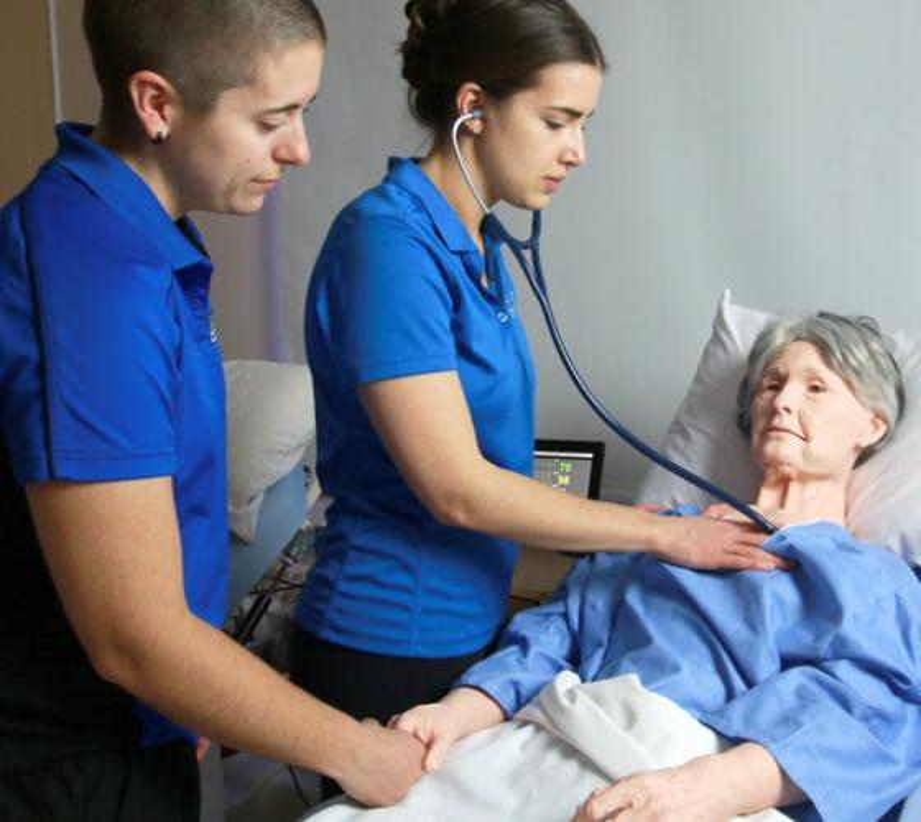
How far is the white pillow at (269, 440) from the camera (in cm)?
214.3
